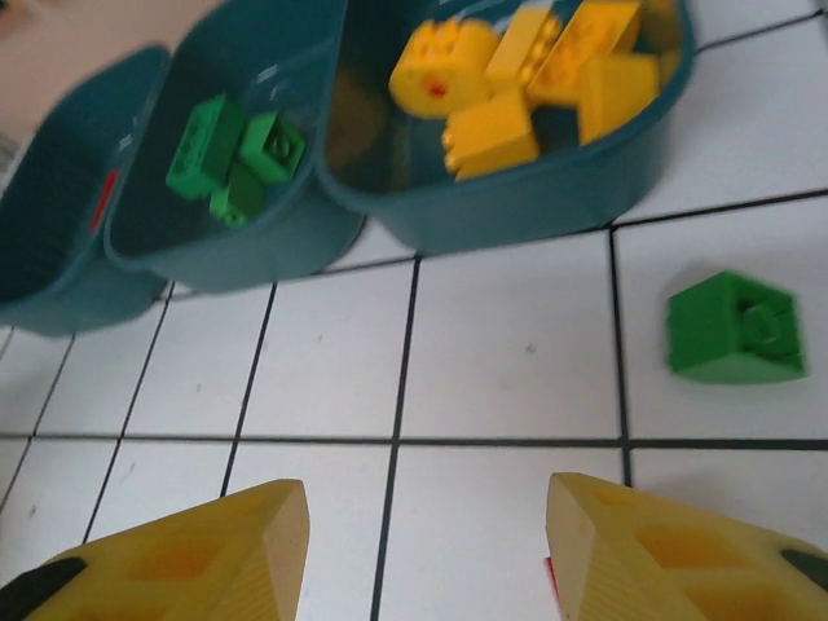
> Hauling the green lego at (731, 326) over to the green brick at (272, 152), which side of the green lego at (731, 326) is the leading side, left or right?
left
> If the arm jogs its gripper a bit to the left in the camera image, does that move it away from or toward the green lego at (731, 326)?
away from
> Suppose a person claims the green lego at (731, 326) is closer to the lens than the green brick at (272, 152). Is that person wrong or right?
right
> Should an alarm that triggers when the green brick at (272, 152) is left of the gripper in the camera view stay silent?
no
